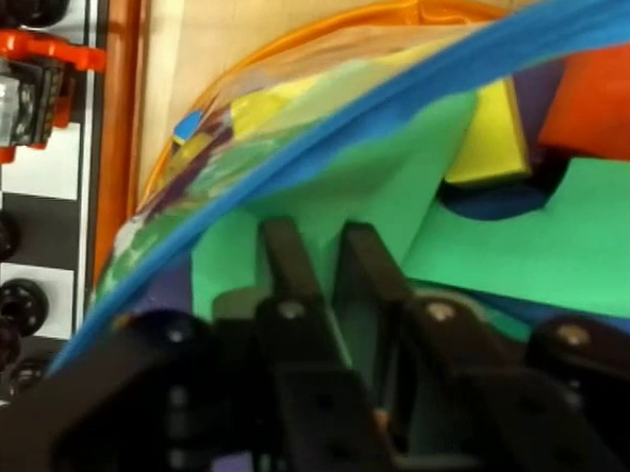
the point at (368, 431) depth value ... 4 inches
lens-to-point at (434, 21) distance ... 14 inches
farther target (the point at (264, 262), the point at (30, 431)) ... The point at (264, 262)
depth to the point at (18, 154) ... 15 inches
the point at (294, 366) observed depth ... 4 inches
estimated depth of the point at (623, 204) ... 8 inches
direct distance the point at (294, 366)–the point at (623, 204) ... 5 inches
